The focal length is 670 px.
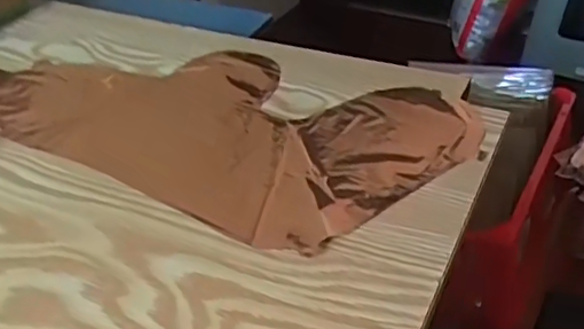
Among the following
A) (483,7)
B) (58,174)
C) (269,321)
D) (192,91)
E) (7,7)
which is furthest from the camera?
(483,7)

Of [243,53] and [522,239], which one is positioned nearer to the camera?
[243,53]

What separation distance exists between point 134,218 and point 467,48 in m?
2.09

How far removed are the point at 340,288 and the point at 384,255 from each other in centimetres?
3.8

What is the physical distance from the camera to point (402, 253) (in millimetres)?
412

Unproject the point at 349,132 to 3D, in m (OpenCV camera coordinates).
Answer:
(0.045, -0.025, 0.511)

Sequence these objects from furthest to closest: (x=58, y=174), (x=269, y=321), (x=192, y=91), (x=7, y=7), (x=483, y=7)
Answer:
(x=483, y=7) > (x=7, y=7) > (x=192, y=91) > (x=58, y=174) > (x=269, y=321)

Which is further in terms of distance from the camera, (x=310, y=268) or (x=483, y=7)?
(x=483, y=7)

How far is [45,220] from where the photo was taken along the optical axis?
0.47 m

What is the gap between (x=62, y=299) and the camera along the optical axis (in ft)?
1.34

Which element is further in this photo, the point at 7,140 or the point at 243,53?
the point at 243,53

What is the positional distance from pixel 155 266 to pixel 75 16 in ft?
1.34

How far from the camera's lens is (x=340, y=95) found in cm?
56.8

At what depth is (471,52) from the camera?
235.1cm

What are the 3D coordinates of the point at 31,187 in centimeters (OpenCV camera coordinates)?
(-18.8, 1.6, 49.7)

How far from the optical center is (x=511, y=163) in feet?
2.64

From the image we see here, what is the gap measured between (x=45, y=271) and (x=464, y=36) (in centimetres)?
215.9

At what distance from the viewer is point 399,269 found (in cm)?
40.0

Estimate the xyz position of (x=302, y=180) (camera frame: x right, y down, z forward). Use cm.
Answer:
(0.8, 1.1, 47.5)

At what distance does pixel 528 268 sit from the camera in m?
0.78

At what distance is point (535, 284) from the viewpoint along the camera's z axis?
0.78m

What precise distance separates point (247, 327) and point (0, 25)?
518mm

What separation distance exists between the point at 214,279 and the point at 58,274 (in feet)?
0.32
